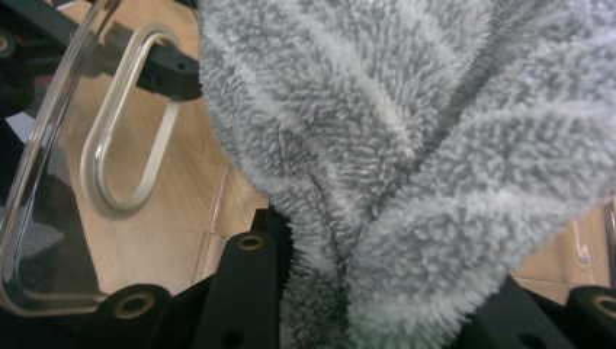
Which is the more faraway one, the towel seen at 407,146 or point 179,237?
Point 179,237 lies farther out.
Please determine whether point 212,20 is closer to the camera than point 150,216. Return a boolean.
true
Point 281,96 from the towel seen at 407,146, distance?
Just about 2.9 centimeters.
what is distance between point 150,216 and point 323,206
That's roughly 19.6 centimeters.
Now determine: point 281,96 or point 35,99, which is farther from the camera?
I think point 35,99.
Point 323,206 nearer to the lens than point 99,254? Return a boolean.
true
